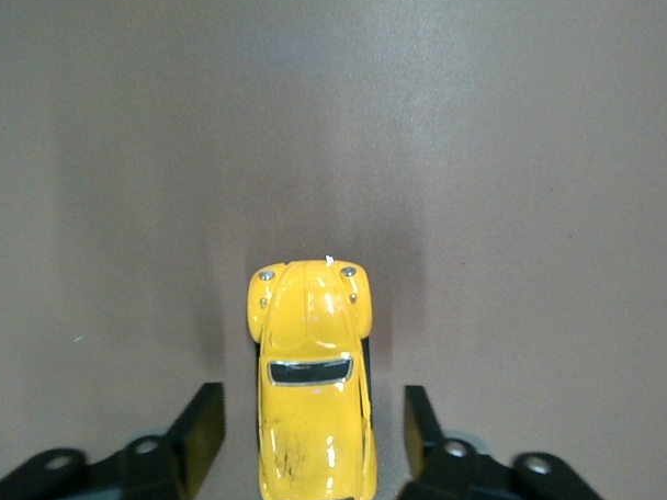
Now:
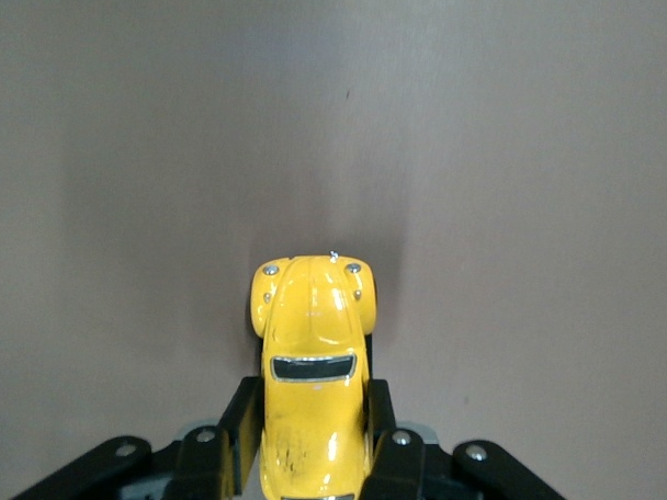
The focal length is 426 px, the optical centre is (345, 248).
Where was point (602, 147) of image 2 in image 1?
[587, 466]
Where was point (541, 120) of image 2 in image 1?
[522, 448]
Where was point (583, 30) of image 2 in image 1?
[557, 356]
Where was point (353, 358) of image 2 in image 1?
moved
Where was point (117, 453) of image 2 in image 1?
on the gripper
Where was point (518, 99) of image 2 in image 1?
[497, 432]
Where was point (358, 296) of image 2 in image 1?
moved
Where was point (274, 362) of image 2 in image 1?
moved
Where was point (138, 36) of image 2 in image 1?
[127, 420]
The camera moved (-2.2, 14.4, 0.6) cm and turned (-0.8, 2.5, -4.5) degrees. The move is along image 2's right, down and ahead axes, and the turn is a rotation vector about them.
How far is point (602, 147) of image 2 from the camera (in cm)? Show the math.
Same point in image 1: (587, 466)
Lens distortion: small
Corrected for the turn = (587, 466) rotated by (0.8, -2.5, 4.5) degrees = (544, 471)
Disparity in y = 471 - 147 = 324 px
Pixels from centre = 471 - 248 = 223 px
Depth = (focal length · move down - pixels from centre · move ahead) / disparity = (426 · 14.4 - 223 · 0.6) / 324 = (6134.4 - 133.8) / 324 = 6000.6 / 324 = 18.5 cm
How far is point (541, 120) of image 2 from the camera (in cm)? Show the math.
Same point in image 1: (522, 448)
Lens distortion: small
Corrected for the turn = (522, 448) rotated by (0.8, -2.5, 4.5) degrees = (484, 450)
Disparity in y = 450 - 120 = 330 px
Pixels from centre = 450 - 248 = 202 px
Depth = (focal length · move down - pixels from centre · move ahead) / disparity = (426 · 14.4 - 202 · 0.6) / 330 = (6134.4 - 121.2) / 330 = 6013.2 / 330 = 18.2 cm
